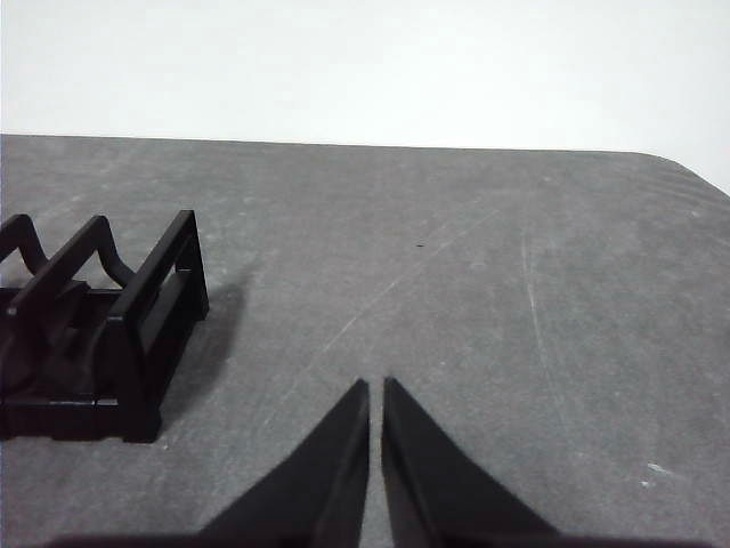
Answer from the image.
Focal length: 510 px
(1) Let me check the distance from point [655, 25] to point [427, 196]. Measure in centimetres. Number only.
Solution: 37.4
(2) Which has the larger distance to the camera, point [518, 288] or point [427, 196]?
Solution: point [427, 196]
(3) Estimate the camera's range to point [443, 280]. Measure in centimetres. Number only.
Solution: 41.7
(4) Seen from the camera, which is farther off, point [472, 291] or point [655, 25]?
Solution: point [655, 25]
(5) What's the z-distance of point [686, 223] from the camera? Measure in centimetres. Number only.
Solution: 53.5
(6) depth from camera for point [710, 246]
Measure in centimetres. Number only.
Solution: 49.2
